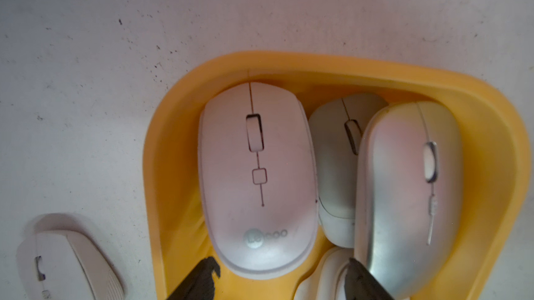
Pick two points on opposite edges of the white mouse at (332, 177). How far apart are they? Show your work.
Actual size ~ 7.6 cm
Edge pixels: (321, 224), (352, 95)
Size in pixels = sqrt((352 - 321)**2 + (224 - 95)**2) = 133 px
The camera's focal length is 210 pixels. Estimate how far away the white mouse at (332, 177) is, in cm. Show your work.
Distance = focal length * actual size / size in pixels = 210 * 7.6 / 133 = 12.0 cm
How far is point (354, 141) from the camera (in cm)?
12.0
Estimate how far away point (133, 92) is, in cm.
13.9
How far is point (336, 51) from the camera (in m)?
0.13
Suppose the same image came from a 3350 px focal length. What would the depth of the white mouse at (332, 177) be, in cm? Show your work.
Distance = focal length * actual size / size in pixels = 3350 * 7.6 / 133 = 191.4 cm
